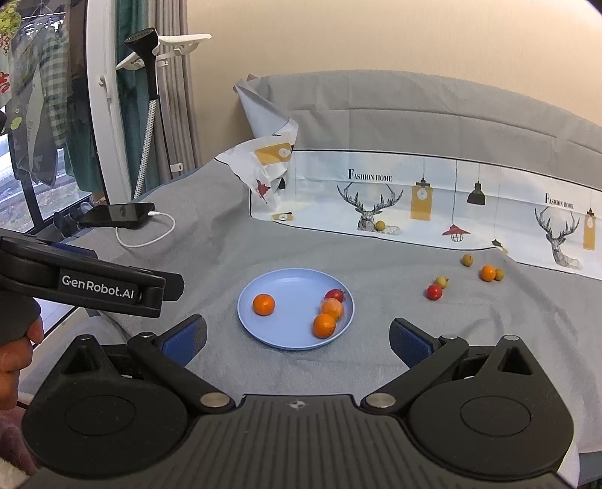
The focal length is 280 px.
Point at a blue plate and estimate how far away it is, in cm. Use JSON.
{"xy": [297, 291], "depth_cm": 51.9}
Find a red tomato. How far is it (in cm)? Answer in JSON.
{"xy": [337, 294], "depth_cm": 47.9}
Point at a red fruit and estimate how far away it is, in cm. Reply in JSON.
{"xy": [433, 292], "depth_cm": 48.3}
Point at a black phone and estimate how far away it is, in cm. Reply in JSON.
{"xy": [130, 216], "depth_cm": 43.5}
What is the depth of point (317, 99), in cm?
73.9
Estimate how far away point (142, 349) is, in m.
0.076
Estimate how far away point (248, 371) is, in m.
0.373
